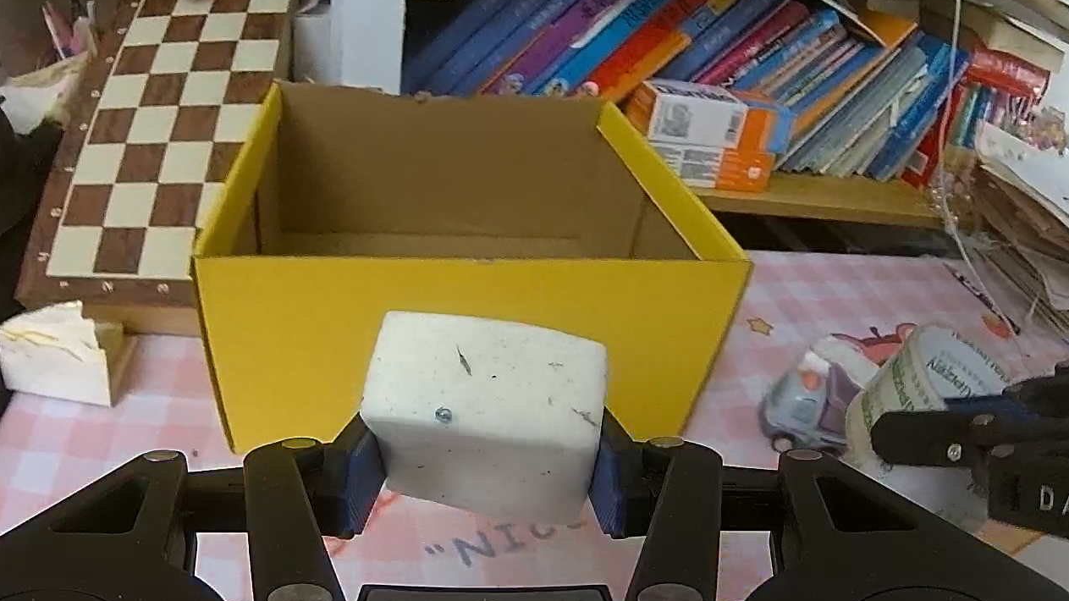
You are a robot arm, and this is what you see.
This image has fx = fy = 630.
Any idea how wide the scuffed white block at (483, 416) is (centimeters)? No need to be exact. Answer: roughly 5 cm
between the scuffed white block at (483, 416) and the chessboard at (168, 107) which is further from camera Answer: the chessboard
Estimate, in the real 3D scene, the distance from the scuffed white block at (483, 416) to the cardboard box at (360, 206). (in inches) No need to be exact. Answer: roughly 14 in
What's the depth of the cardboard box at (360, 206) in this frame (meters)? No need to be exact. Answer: roughly 0.46 m
